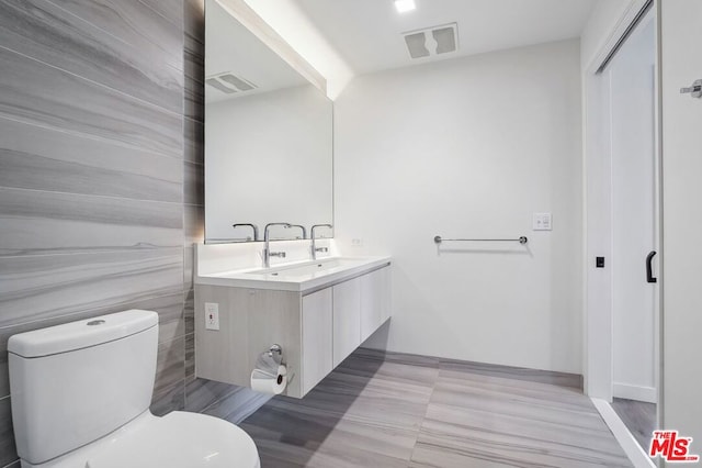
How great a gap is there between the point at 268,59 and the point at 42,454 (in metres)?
2.14

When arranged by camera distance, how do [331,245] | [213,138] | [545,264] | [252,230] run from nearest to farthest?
[213,138], [252,230], [545,264], [331,245]

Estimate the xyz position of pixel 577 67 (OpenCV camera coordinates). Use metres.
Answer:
(1.56, -1.15, 2.37)

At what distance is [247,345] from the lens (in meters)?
1.56

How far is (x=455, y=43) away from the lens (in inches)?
96.0

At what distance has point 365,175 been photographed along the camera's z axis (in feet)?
9.53

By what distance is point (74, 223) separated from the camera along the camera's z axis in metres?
1.18

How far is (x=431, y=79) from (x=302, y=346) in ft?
7.43

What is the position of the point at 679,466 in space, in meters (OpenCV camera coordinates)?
(1.10, 0.78, 1.15)

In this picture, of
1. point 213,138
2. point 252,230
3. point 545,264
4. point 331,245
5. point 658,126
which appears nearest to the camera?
point 658,126

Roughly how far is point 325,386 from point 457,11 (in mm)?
2570

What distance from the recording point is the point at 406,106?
2.79 meters

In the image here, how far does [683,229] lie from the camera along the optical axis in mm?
1132

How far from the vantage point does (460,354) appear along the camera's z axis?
104 inches

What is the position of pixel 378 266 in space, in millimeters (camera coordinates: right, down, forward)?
(207, 239, 2537)

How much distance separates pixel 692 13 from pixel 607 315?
5.56 ft

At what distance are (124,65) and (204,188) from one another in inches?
23.0

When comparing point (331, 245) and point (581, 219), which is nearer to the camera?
point (581, 219)

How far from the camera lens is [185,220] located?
1615 millimetres

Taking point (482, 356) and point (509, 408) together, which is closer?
point (509, 408)

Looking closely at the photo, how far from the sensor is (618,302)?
2.23 metres

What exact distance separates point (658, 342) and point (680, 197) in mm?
539

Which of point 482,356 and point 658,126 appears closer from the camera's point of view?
point 658,126
